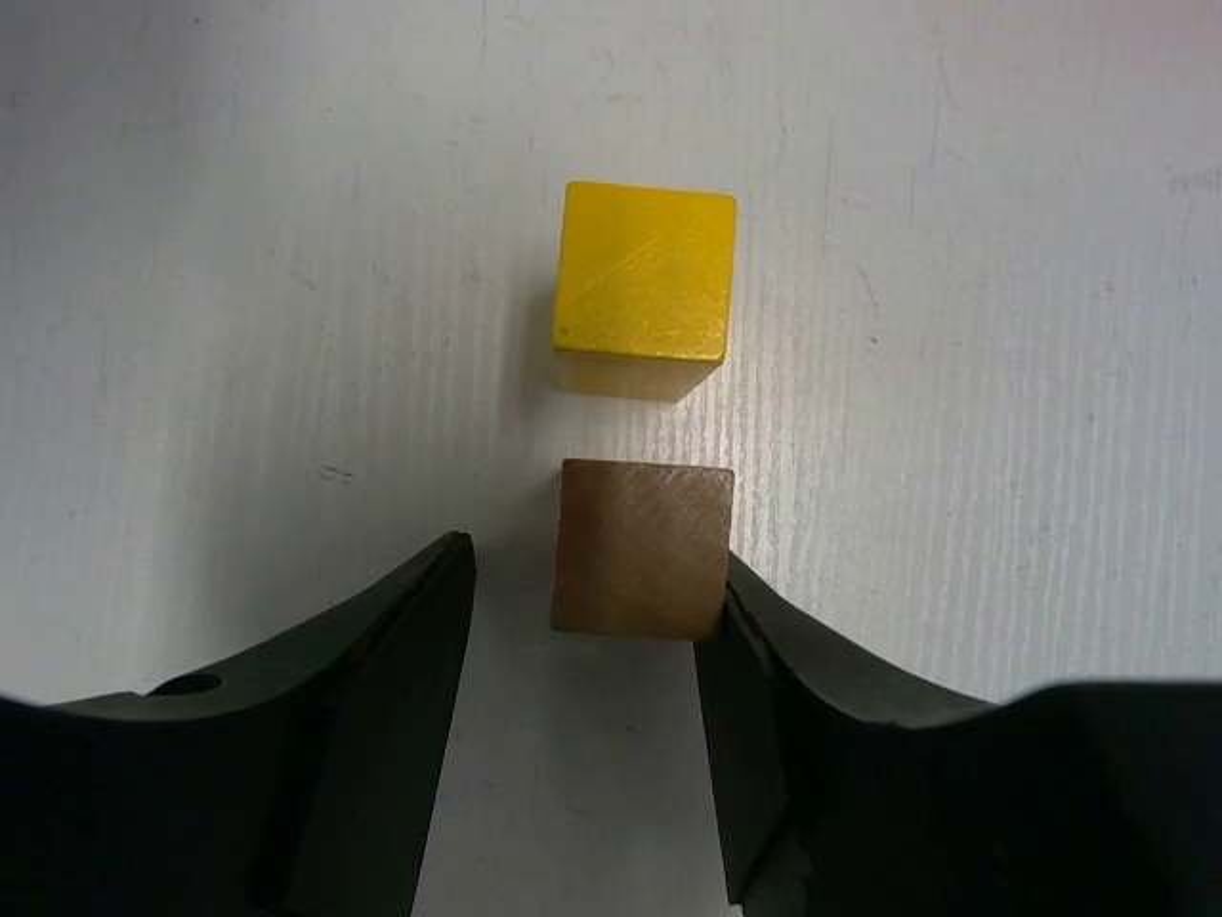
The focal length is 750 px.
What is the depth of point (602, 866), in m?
0.151
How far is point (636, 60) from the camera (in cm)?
15.6
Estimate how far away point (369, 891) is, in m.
0.088
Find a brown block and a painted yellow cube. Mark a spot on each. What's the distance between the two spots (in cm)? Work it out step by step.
Brown block: pixel (642, 543), depth ≈ 10.4 cm
Painted yellow cube: pixel (646, 253), depth ≈ 10.4 cm
Offset in the image plane ≈ 4.0 cm
Depth offset = 10.4 - 10.4 = 0.0 cm
Total distance = sqrt(offset in the image plane^2 + depth offset^2) = sqrt(4.0^2 + 0.0^2) = 4.0 cm
